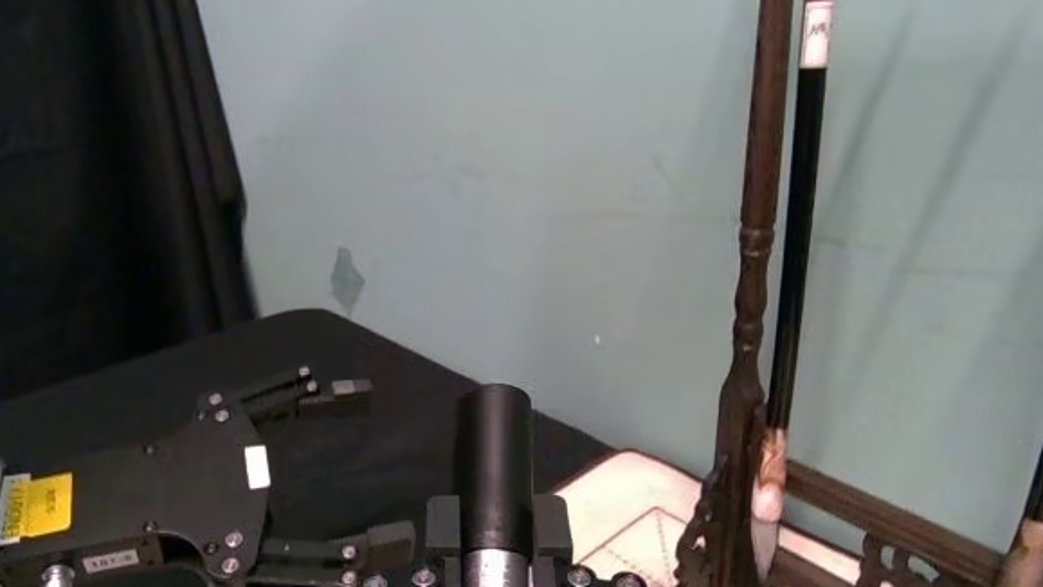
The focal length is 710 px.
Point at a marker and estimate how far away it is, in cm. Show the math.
Location: (496, 467)
Opposite edges: (462, 523), (532, 523)
Size in the image = 532 - 462 = 70 px
True size ≈ 1.6 cm
Depth = focal length · true size / size in the image = 710 · 1.6 / 70 = 16.2 cm
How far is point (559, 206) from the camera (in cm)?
49.1
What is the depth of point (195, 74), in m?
0.812
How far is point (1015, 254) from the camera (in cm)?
29.9
